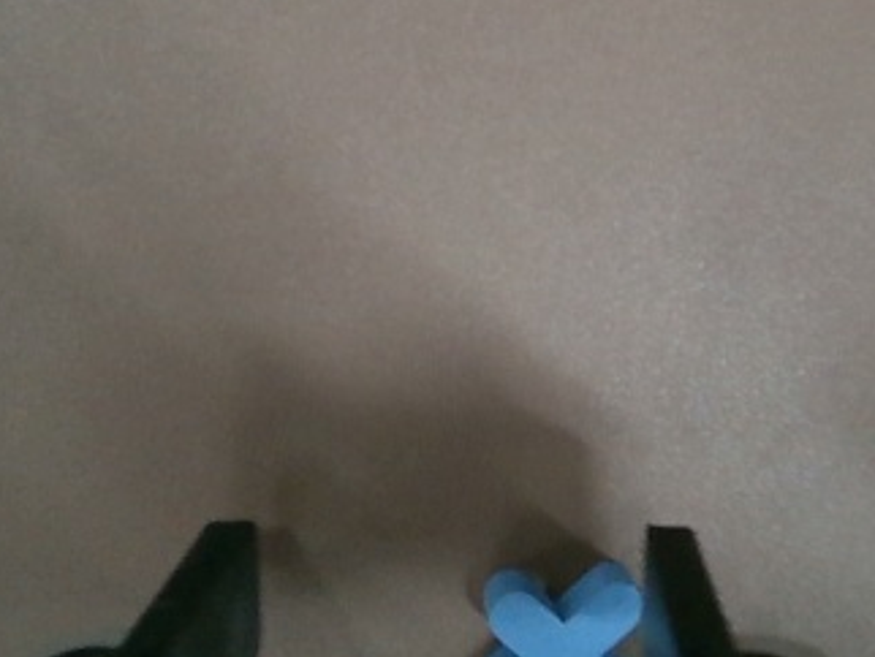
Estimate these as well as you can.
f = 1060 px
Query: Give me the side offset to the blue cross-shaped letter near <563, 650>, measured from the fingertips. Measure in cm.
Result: right 1.8
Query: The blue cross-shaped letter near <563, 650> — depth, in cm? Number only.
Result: 16.1
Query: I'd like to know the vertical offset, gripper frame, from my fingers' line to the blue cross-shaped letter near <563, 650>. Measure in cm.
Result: down 0.4
